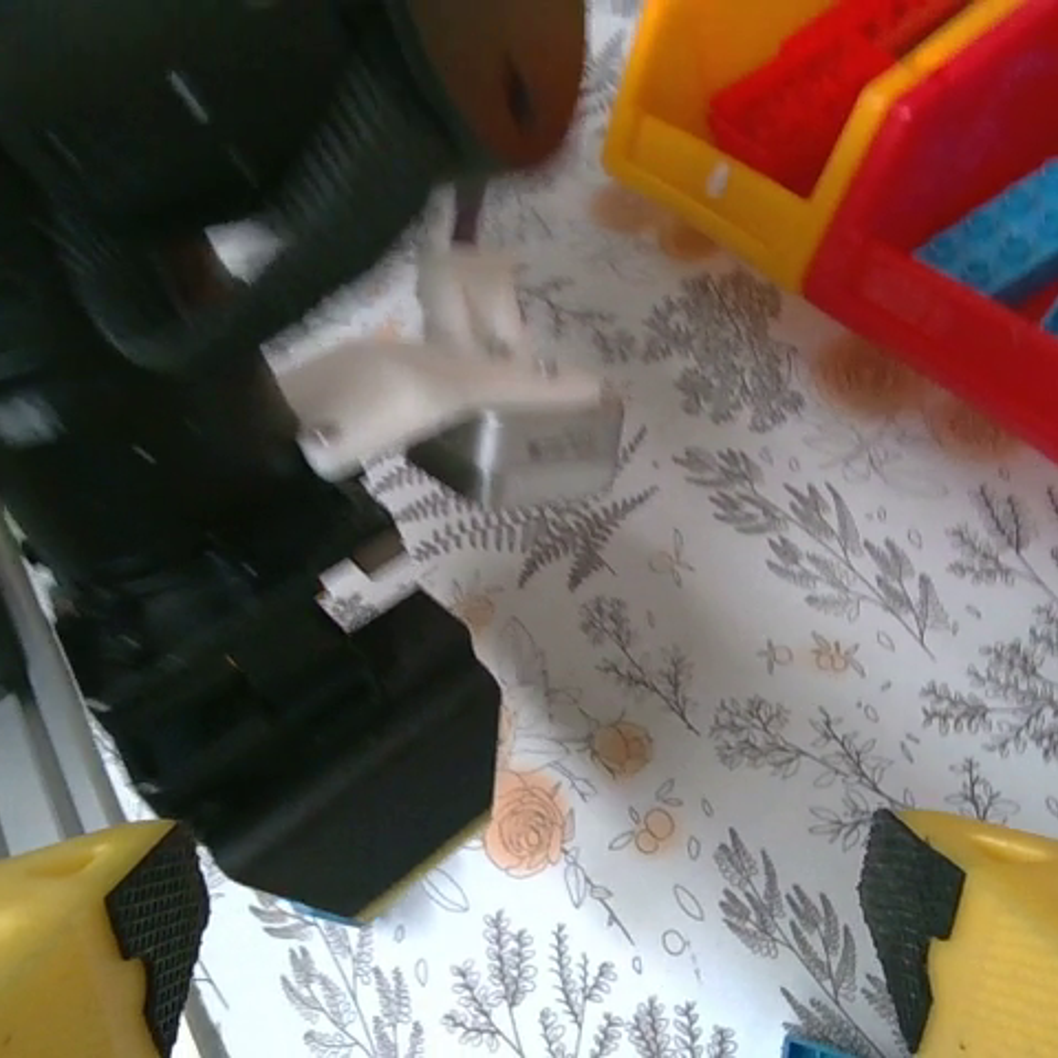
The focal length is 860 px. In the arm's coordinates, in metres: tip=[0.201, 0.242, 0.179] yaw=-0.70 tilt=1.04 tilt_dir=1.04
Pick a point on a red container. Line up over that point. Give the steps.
Red container: pixel (1028, 93)
Spot straight below the gripper: (709, 986)
Error right in the image ≈ 0.146 m
Error up in the image ≈ 0.254 m
Image right, in the arm's axes = (cos(yaw), sin(yaw)) = (cos(-0.70), sin(-0.70)) = (0.765, -0.644)
Image up, in the arm's axes = (-sin(yaw), cos(yaw)) = (0.644, 0.765)
Move = error right × image right + error up × image up = 0.146 × (0.765, -0.644) + 0.254 × (0.644, 0.765) = (0.275, 0.100) m
Goal = tip + move = (0.201, 0.242) + (0.275, 0.100) = (0.476, 0.342) m
Length of the move = √(0.275² + 0.100²) = 0.293 m
Lined up already (within 0.02 m)? 0.293 ≥ 0.02, so no
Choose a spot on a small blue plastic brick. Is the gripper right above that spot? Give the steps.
Small blue plastic brick: pixel (1023, 241)
Spot straight below the gripper: (709, 986)
Error right in the image ≈ 0.138 m
Error up in the image ≈ 0.215 m
Image right, in the arm's axes = (cos(yaw), sin(yaw)) = (cos(-0.70), sin(-0.70)) = (0.765, -0.644)
Image up, in the arm's axes = (-sin(yaw), cos(yaw)) = (0.644, 0.765)
Move = error right × image right + error up × image up = 0.138 × (0.765, -0.644) + 0.215 × (0.644, 0.765) = (0.244, 0.076) m
Goal = tip + move = (0.201, 0.242) + (0.244, 0.076) = (0.445, 0.318) m
Length of the move = √(0.244² + 0.076²) = 0.256 m
Lined up (within 0.02 m)? 0.256 ≥ 0.02, so no
